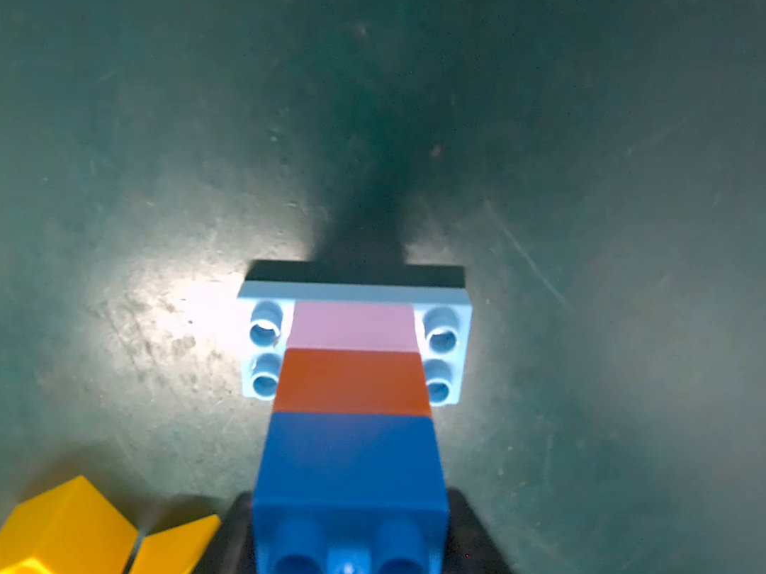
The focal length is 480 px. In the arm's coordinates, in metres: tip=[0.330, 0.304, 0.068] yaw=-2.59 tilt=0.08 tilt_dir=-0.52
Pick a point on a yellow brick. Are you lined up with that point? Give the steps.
Yellow brick: pixel (64, 540)
Going straight down, the gripper lands at: (334, 525)
Offset right in the image ≈ -0.089 m
Offset up in the image ≈ -0.057 m
Image right, in the arm's axes = (cos(yaw), sin(yaw)) = (cos(-2.59), sin(-2.59)) = (-0.852, -0.524)
Image up, in the arm's axes = (-sin(yaw), cos(yaw)) = (0.524, -0.852)
Move = offset right × image right + offset up × image up = -0.089 × (-0.852, -0.524) + (-0.057) × (0.524, -0.852) = (0.046, 0.095) m
Target = tip + move = (0.330, 0.304) + (0.046, 0.095) = (0.376, 0.399) m
Length of the move = √(0.046² + 0.095²) = 0.106 m
Lined up (within 0.02 m)? 0.106 ≥ 0.02, so no
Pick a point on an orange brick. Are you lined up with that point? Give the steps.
Orange brick: pixel (329, 380)
Going straight down, the gripper lands at: (334, 525)
Offset right in the image ≈ -0.002 m
Offset up in the image ≈ 0.020 m
Image right, in the arm's axes = (cos(yaw), sin(yaw)) = (cos(-2.59), sin(-2.59)) = (-0.852, -0.524)
Image up, in the arm's axes = (-sin(yaw), cos(yaw)) = (0.524, -0.852)
Move = offset right × image right + offset up × image up = -0.002 × (-0.852, -0.524) + 0.020 × (0.524, -0.852) = (0.012, -0.016) m
Target = tip + move = (0.330, 0.304) + (0.012, -0.016) = (0.342, 0.288) m
Length of the move = √(0.012² + (-0.016)²) = 0.02000 m
Lined up (within 0.02 m)? 0.02000 ≥ 0.02, so no
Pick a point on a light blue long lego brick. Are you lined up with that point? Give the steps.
Light blue long lego brick: pixel (442, 307)
Going straight down, the gripper lands at: (334, 525)
Offset right in the image ≈ 0.027 m
Offset up in the image ≈ 0.022 m
Image right, in the arm's axes = (cos(yaw), sin(yaw)) = (cos(-2.59), sin(-2.59)) = (-0.852, -0.524)
Image up, in the arm's axes = (-sin(yaw), cos(yaw)) = (0.524, -0.852)
Move = offset right × image right + offset up × image up = 0.027 × (-0.852, -0.524) + 0.022 × (0.524, -0.852) = (-0.011, -0.033) m
Target = tip + move = (0.330, 0.304) + (-0.011, -0.033) = (0.319, 0.271) m
Length of the move = √((-0.011)² + (-0.033)²) = 0.035 m
Lined up (within 0.02 m)? 0.035 ≥ 0.02, so no
